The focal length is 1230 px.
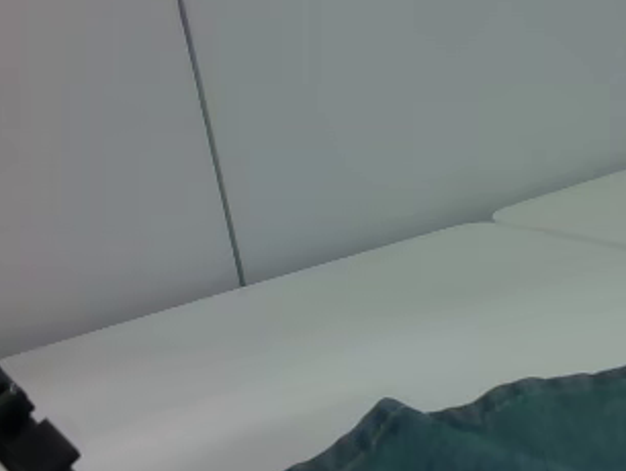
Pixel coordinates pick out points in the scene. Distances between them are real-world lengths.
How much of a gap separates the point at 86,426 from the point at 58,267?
0.742 ft

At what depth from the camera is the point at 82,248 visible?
899 millimetres

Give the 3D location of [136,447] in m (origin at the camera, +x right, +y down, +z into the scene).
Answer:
(-0.088, 0.106, 0.643)

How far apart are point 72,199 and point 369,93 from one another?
0.236 meters

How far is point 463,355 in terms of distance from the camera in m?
0.674

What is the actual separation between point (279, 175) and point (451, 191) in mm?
148

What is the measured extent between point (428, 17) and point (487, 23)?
54 mm

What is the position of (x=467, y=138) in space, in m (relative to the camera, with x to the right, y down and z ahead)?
(0.125, -0.079, 0.992)

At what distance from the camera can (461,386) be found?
0.628 m

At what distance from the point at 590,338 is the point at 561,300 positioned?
7.6 centimetres

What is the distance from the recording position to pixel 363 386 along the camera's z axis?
0.660m

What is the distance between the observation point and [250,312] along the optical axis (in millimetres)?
850

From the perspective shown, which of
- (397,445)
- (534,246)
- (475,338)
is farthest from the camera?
(534,246)

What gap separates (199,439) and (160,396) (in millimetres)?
86

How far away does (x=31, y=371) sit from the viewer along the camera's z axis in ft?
2.711

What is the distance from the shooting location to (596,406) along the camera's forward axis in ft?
1.810

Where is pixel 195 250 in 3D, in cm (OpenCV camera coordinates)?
(-8.6, 1.1, 92.6)

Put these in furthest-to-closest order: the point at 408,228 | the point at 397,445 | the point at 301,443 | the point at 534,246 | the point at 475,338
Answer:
the point at 408,228 → the point at 534,246 → the point at 475,338 → the point at 301,443 → the point at 397,445

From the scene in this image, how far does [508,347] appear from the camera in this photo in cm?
66.9

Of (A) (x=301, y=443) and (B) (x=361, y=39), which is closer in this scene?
(A) (x=301, y=443)

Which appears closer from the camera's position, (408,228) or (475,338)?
(475,338)

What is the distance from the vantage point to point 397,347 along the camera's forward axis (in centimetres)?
70.8

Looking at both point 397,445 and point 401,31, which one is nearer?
point 397,445
